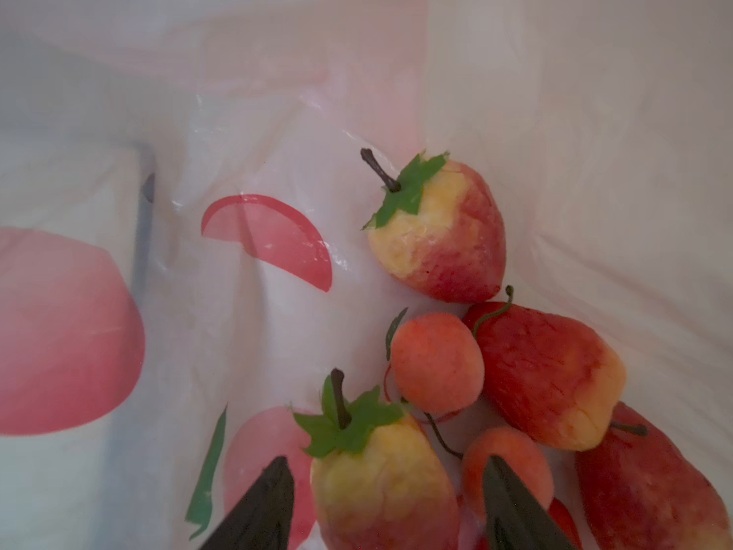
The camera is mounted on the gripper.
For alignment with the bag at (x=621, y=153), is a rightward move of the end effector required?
yep
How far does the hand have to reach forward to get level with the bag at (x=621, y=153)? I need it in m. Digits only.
0.191
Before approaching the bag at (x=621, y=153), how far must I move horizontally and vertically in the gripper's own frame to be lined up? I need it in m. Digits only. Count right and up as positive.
[0.172, 0.060]
